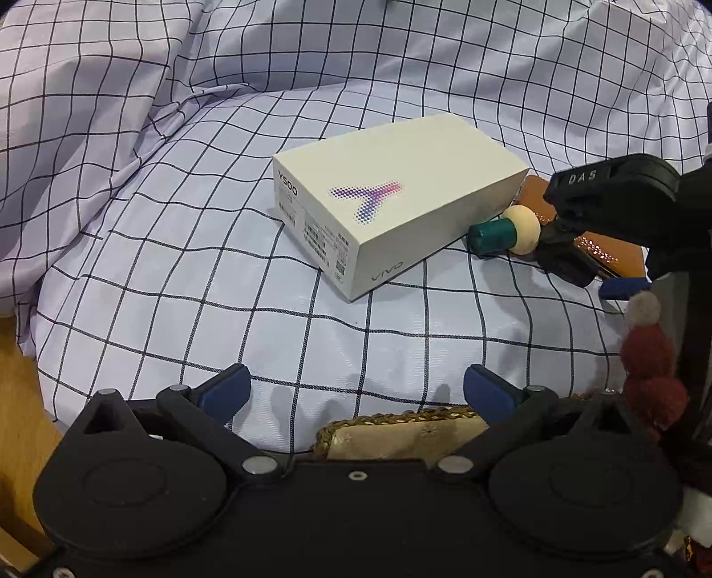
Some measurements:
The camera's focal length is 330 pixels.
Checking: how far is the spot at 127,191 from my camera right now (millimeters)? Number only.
225
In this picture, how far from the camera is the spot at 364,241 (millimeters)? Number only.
157
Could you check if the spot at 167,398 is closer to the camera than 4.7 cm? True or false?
false
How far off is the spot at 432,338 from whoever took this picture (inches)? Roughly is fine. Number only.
7
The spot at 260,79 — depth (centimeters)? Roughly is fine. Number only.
34
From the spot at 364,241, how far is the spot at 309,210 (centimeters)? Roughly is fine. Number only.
4
